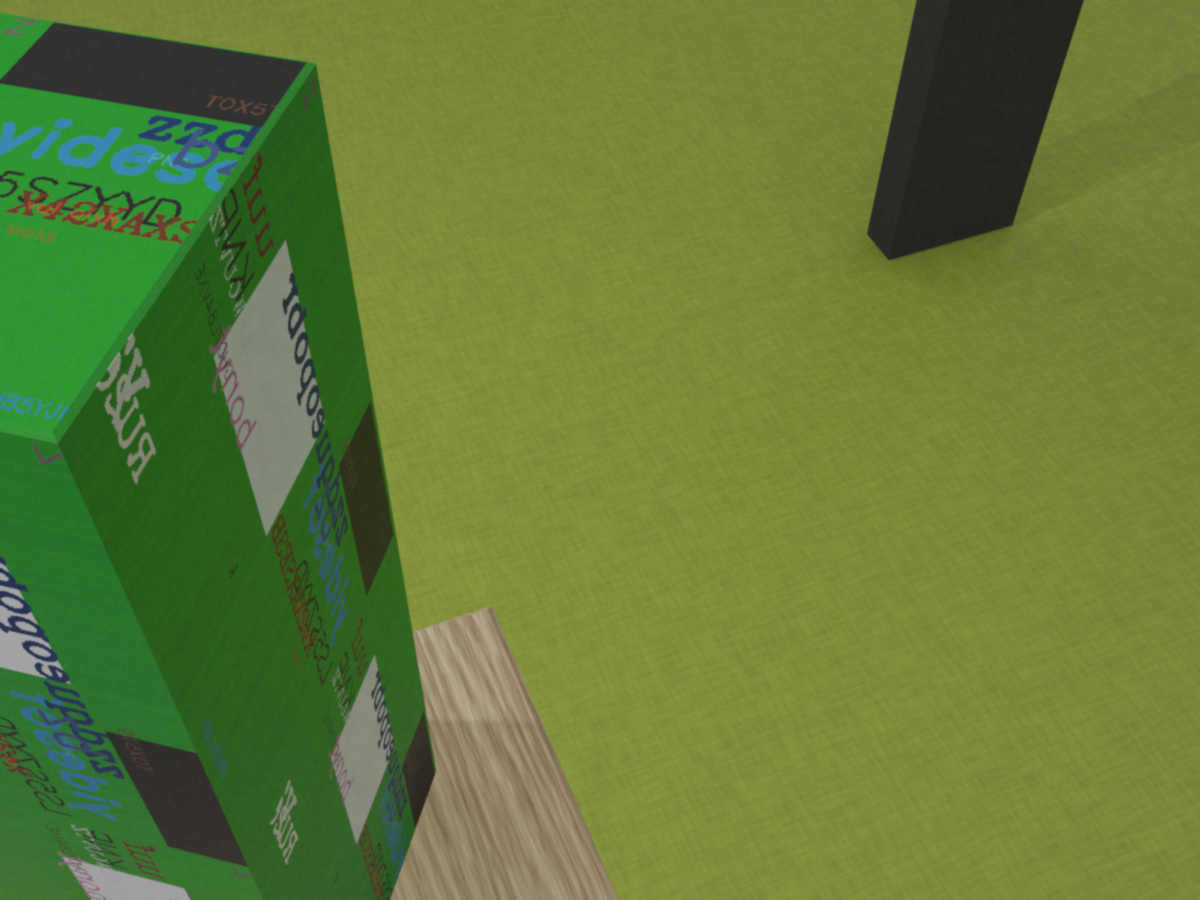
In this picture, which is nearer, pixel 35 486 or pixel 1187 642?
pixel 35 486

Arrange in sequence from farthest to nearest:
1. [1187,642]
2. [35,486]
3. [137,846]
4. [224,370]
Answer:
1. [1187,642]
2. [137,846]
3. [224,370]
4. [35,486]

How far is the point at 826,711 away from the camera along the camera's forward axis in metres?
1.315

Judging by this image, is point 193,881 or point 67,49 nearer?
point 67,49

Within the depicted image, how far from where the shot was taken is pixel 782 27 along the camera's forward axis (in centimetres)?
210.6

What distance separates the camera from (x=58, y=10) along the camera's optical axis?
2111 millimetres

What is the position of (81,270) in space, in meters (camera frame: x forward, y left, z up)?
(0.155, 0.060, 0.021)

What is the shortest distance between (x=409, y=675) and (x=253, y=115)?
15.4cm

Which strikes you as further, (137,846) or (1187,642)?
(1187,642)

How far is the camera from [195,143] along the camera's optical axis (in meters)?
0.171

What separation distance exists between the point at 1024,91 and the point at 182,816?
1593 millimetres

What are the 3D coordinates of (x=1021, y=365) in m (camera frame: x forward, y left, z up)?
(1.628, -0.512, 0.103)

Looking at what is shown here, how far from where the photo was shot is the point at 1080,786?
1266mm

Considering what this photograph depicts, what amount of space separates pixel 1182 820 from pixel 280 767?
121.6 cm

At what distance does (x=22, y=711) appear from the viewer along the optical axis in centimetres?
19.4

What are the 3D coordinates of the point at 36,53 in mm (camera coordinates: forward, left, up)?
(184, 77, 54)

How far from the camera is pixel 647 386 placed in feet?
5.240

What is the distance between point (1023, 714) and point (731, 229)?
0.766 meters

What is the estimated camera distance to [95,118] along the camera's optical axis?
174 millimetres

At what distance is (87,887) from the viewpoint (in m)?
0.249

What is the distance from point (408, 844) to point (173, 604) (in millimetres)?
172

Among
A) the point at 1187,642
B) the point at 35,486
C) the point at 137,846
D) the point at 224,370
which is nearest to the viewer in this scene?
the point at 35,486

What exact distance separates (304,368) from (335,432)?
21 mm
